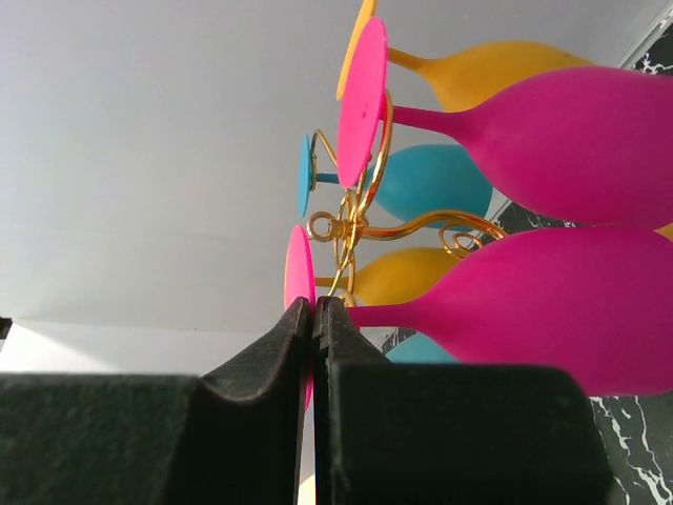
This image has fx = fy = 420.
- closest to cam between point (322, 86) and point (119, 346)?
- Point (322, 86) sits closer.
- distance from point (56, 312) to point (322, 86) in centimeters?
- 88.3 cm or so.
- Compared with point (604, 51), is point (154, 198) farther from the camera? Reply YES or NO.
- YES
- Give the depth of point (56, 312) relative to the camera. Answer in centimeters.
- Close to 98.7 cm.
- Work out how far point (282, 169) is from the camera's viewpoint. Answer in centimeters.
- 63.1 cm, roughly.
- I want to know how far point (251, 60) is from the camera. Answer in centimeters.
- I'd estimate 48.2 cm.
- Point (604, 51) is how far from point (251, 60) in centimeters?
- My estimate is 40.5 cm.
